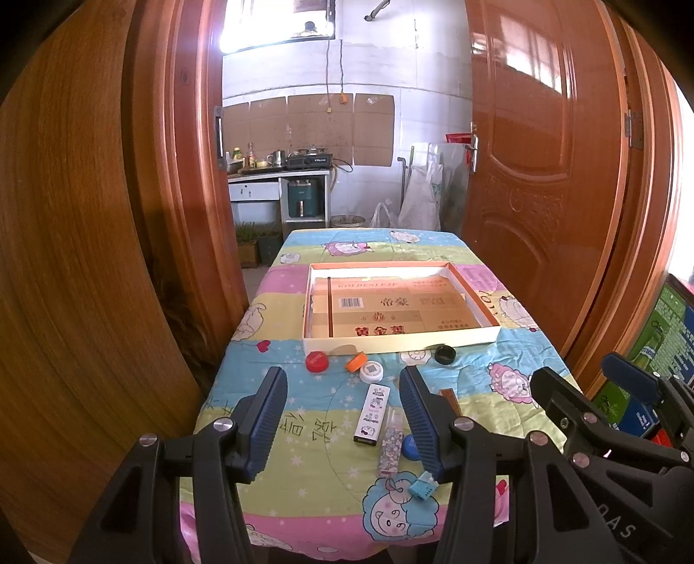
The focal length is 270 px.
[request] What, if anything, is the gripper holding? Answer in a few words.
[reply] Nothing; it is empty
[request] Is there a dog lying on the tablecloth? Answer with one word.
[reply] No
[request] Which one is more in the foreground, the spot at pixel column 254, row 437 or the white case near column 371, row 414?
[reply] The spot at pixel column 254, row 437
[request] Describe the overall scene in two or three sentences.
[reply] A table covered with a colorful cartoon-sheep cloth holds a shallow cardboard box and an assortment of small items. Behind it, between brown wooden doors, is a kitchen area with a counter, cookware and cardboard fixed to the wall. Black gripper parts reach in from the bottom of the view.
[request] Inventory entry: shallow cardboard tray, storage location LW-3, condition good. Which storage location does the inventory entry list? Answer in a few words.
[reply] Location LW-3
[request] Between the counter near column 307, row 466 and the white case near column 371, row 414, what's the distance? A rough figure will do.
[reply] Approx. 9 cm
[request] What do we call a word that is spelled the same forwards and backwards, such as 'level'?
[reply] A word that reads the same in both directions is called a palindrome.
[request] is the camera less than 17 cm away from the counter near column 307, row 466
(yes/no)
[reply] No
